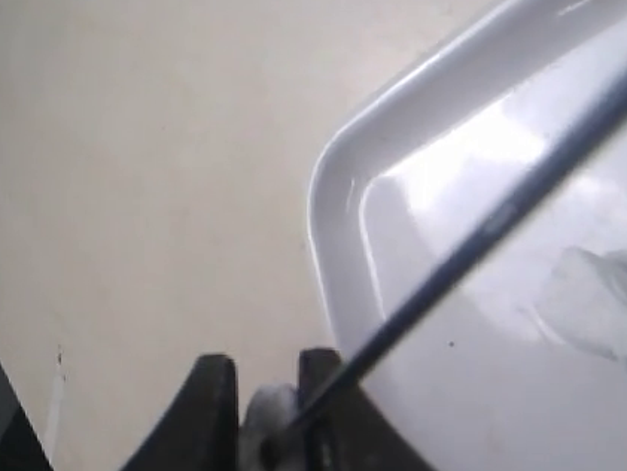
Of the spot at pixel (447, 239) and the spot at pixel (169, 152), the one farther from the camera is the spot at pixel (169, 152).
The camera sees the spot at pixel (23, 237) at a depth of 21.2 inches.
In camera coordinates, the spot at pixel (617, 446) has a depth of 6.6 inches.
Comparing how far the spot at pixel (167, 401) and the spot at pixel (373, 422) are from the camera, the farther is the spot at pixel (167, 401).
Along the camera's viewing axis, the spot at pixel (480, 441) is 7.8 inches out.
The vector from the spot at pixel (617, 446) to the spot at pixel (447, 239) has a length of 2.6 inches.
